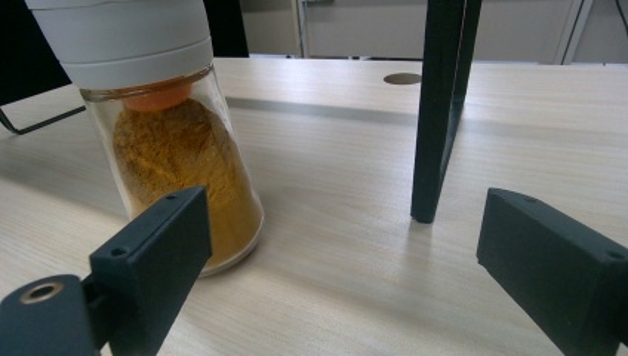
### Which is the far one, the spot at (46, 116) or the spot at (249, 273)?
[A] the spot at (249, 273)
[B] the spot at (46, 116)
B

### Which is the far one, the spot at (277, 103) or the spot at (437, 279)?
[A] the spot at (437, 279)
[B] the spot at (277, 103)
B

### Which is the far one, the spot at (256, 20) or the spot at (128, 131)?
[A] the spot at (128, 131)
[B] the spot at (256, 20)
B

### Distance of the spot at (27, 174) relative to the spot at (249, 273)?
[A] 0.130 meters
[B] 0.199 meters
B

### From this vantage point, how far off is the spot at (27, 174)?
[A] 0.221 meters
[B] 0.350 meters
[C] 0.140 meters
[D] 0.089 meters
A

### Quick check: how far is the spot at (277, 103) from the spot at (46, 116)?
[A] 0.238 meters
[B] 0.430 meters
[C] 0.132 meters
A

